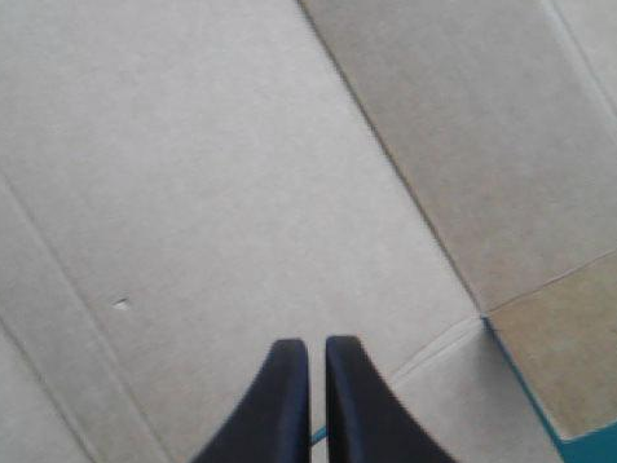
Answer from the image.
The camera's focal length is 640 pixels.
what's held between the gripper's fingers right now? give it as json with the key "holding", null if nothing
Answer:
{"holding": null}
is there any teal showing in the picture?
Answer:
yes, there's some teal showing near the bottom right.
So is point (228, 374) further from the camera than 57 centimeters, would you say? Write 1 for yes and 0 for no.
Answer:
0
Distance from point (127, 406) to point (36, 129)? Use a full sentence.
Answer:
A string stretched from point (36, 129) to point (127, 406) would measure 11.6 centimeters.
So how far away from us is the brown box at (225, 132) in this picture? Use a full sentence.
Answer:
In camera coordinates, the brown box at (225, 132) has a depth of 27.8 centimeters.
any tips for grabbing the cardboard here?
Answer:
pinch a flap edge gently, don't crush it
Is point (127, 406) in excess of 45 centimeters from the lens? Write 1 for yes and 0 for no.
Answer:
0
